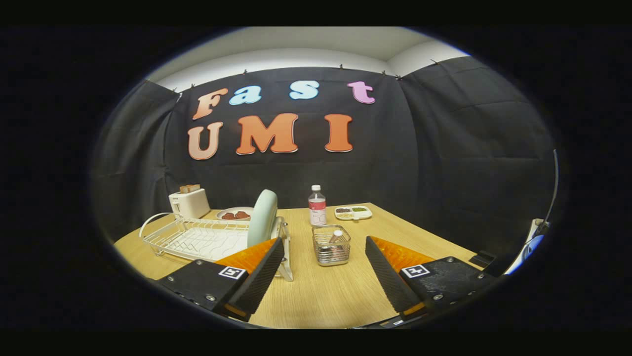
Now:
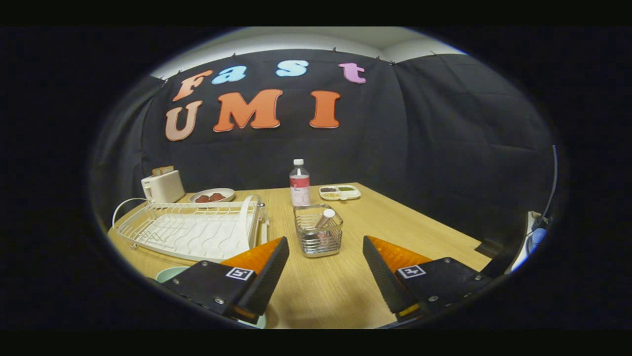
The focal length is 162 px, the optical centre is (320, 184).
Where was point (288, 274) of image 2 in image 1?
[304, 280]
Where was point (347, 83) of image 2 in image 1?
[357, 104]
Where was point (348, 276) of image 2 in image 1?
[355, 281]
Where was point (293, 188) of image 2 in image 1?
[311, 210]
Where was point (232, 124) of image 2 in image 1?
[253, 148]
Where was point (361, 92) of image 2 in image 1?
[371, 113]
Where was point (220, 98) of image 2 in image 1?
[240, 120]
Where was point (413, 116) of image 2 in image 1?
[422, 134]
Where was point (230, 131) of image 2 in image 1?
[252, 154]
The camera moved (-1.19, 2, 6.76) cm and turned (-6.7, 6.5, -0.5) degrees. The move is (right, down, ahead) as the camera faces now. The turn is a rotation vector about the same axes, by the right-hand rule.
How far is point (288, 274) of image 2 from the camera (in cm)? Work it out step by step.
Same point in image 1: (304, 280)
Lens distortion: too large to triangulate
Estimated depth ≈ 22.2 cm
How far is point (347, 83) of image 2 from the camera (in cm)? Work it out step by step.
Same point in image 1: (357, 104)
Lens distortion: too large to triangulate
Estimated depth ≈ 69.5 cm
